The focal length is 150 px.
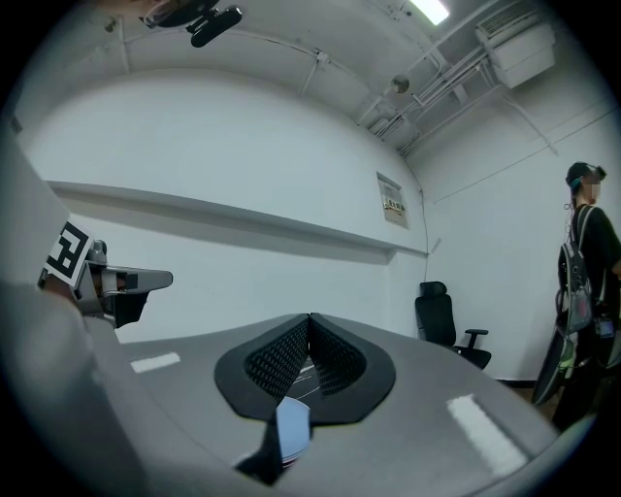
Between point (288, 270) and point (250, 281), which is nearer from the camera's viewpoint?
point (250, 281)

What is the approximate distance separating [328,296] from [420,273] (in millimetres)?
1115

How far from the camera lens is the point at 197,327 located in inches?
21.42

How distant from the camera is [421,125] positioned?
1.416 meters

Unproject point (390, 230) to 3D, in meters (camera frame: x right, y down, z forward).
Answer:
(0.652, -0.102, 1.118)

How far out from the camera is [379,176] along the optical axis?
1316 millimetres

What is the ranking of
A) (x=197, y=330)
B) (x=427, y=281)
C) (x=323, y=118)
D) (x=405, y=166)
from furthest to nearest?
(x=405, y=166) > (x=427, y=281) > (x=323, y=118) > (x=197, y=330)

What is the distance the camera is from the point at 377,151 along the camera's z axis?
1.438m

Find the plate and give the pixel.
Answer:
(292,427)

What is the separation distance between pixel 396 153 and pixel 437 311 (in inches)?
80.48

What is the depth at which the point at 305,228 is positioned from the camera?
874 mm

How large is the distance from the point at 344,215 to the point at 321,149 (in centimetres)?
56.3

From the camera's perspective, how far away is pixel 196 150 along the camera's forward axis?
23.38 inches

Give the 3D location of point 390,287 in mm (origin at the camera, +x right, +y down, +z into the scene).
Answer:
(703, 403, 1178)

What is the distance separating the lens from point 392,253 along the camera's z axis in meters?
1.218

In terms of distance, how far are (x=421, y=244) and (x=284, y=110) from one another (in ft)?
6.069

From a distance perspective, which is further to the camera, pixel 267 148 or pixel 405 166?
pixel 405 166

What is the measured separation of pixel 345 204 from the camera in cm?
95.5
